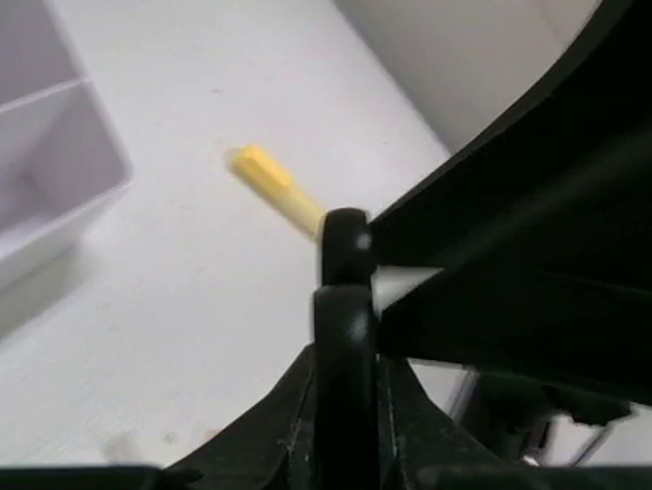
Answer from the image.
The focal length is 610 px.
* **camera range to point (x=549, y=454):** 57.1 cm
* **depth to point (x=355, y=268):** 11.9 cm
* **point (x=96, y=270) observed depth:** 36.6 cm
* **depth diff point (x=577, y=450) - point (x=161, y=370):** 24.7 cm
